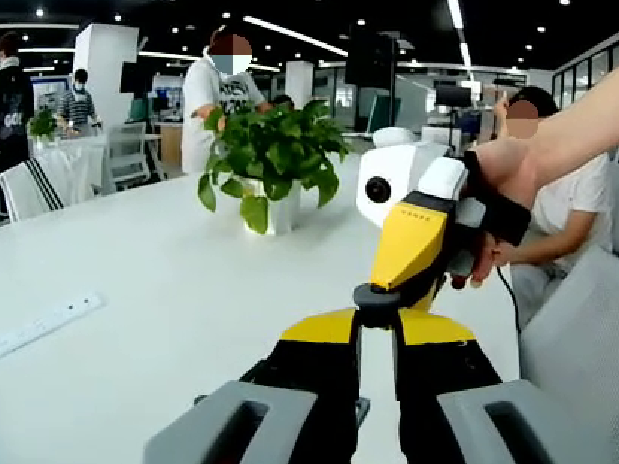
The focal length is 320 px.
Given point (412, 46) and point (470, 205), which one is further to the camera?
point (412, 46)

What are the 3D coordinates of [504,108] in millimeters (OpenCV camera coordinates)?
(606, -376, 793)

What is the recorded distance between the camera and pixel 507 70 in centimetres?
432.0

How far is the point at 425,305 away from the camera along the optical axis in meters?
0.15

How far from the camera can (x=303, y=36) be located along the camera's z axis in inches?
190.13

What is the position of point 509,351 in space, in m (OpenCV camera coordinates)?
(0.245, 0.169, 0.330)

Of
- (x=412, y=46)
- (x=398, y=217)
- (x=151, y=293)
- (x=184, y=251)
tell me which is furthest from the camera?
(x=412, y=46)

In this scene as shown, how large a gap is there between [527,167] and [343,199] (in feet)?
2.53

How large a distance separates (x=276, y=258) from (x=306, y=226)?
184 millimetres

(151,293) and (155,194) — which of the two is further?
(155,194)

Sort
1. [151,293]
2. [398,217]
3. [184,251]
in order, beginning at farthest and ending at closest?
[184,251], [151,293], [398,217]

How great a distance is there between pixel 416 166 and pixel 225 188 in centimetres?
52.2

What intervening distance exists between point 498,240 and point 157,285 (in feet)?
1.68

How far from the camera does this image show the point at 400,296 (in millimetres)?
124

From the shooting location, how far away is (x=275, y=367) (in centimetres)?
7.8

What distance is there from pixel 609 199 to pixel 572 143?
0.83 m

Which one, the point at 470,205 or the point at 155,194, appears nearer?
the point at 470,205

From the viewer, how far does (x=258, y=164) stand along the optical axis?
630 millimetres

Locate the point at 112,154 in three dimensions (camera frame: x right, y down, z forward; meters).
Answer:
(-1.891, -0.609, 2.498)

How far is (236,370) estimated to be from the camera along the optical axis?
34.5 cm

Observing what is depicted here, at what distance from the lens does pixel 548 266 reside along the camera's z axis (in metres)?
0.77

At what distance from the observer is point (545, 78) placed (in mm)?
4020

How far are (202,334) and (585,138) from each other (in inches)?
19.92
